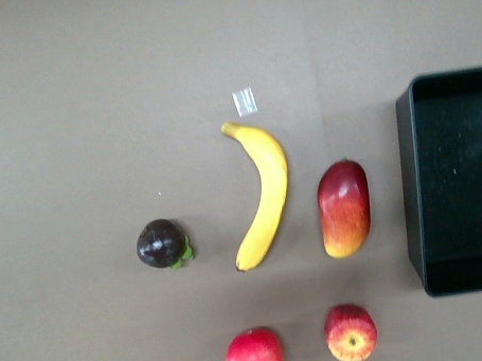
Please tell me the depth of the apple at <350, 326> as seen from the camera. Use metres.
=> 0.508 metres
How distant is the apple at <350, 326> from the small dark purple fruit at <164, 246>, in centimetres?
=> 25.0 centimetres
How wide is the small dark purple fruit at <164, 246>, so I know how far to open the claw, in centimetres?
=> 6.4 centimetres
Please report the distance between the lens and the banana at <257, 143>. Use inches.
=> 19.7 inches
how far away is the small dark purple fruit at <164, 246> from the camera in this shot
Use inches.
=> 20.0 inches
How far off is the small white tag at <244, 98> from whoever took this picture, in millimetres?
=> 516 millimetres
